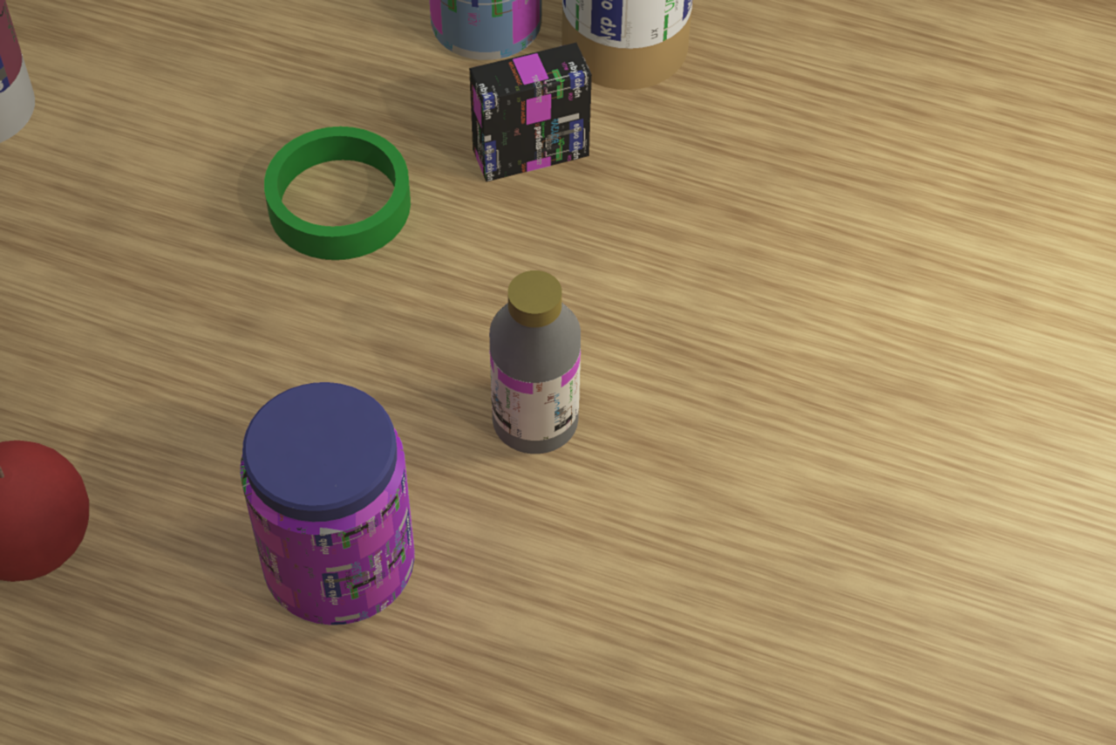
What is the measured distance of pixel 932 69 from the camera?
1341mm

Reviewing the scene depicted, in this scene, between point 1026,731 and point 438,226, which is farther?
point 438,226

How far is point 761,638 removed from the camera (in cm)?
108.9

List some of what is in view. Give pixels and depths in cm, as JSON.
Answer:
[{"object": "bottle", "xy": [534, 365], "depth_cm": 108.6}, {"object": "box", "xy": [530, 111], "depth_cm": 123.7}]

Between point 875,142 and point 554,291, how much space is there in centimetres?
33.4

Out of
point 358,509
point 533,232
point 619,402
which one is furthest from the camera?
point 533,232

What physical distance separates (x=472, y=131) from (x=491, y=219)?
0.06 meters

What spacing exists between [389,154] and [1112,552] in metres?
0.51

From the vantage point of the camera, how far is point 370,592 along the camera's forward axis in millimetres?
1067

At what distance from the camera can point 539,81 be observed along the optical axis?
1.22 m

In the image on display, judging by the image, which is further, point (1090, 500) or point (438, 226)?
point (438, 226)

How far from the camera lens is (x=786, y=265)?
124.1 centimetres

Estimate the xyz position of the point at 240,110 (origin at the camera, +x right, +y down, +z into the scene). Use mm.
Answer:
(-215, -177, 1314)

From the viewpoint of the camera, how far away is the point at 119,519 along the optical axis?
3.708 feet

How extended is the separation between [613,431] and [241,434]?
0.22 m

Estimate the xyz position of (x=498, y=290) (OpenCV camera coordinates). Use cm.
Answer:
(-3.8, -5.1, 122.8)

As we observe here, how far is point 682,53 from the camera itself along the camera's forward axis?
1.33 meters

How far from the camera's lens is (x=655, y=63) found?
1.31 metres
